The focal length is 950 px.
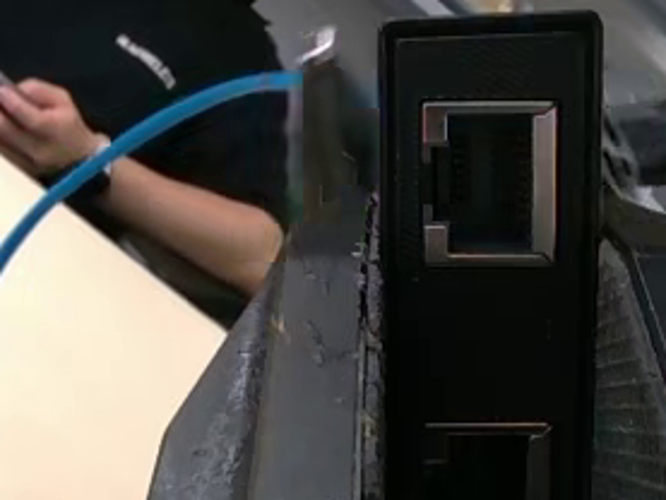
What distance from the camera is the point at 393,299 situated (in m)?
0.087

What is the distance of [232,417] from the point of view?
0.227 feet

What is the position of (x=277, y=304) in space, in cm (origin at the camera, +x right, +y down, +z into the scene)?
(-0.4, 0.4, 7.5)

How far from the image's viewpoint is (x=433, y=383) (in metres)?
0.088

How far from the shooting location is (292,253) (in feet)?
0.264

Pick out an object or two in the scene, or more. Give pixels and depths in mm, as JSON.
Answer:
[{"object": "black shirt", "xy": [68, 1], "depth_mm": 976}, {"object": "box", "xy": [486, 316], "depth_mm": 87}]

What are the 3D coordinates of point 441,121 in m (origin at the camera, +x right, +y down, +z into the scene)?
(0.010, -0.012, 0.086)

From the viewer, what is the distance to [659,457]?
6.7cm

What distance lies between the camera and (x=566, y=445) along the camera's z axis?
0.087m

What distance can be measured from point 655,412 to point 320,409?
2.4 centimetres

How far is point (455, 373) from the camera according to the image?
0.088 meters

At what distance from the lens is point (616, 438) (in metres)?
0.079
